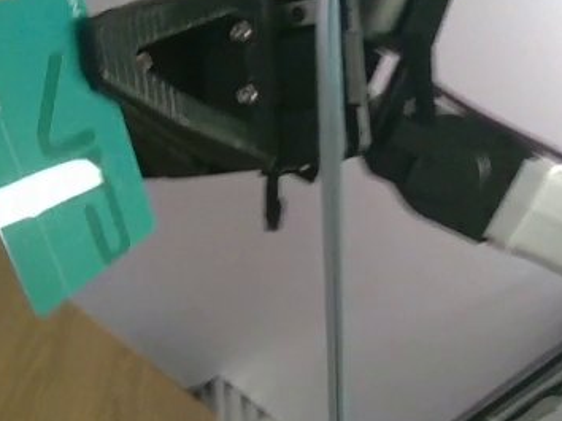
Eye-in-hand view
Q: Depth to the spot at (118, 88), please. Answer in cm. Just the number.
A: 17.8
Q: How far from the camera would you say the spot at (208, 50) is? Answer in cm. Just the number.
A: 22.3
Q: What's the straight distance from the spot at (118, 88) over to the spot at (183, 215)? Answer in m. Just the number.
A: 0.450
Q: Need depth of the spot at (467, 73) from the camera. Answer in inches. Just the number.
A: 23.2
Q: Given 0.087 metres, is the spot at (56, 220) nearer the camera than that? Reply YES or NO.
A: NO.
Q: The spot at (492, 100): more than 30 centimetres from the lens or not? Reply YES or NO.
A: YES.
